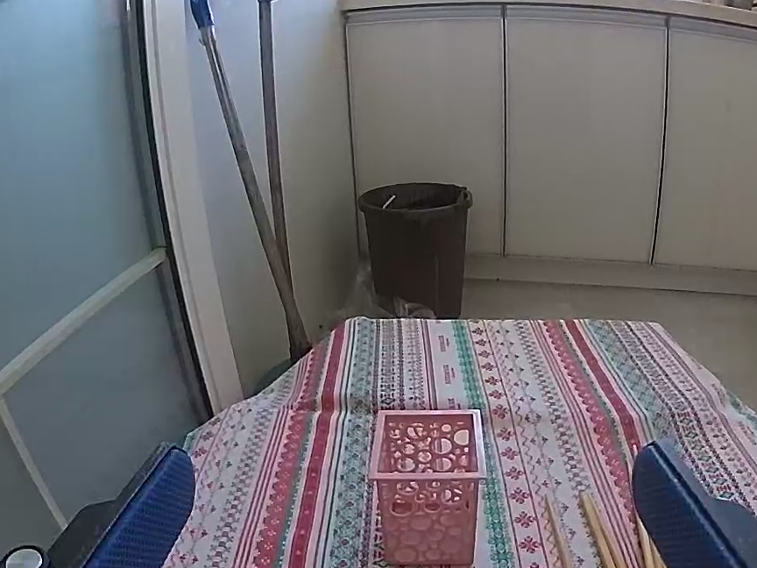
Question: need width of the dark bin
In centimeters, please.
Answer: 21.6 cm

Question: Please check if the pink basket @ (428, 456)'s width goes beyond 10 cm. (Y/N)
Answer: N

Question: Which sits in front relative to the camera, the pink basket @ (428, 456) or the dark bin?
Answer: The pink basket

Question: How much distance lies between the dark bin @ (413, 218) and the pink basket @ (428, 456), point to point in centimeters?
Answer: 76.1 cm

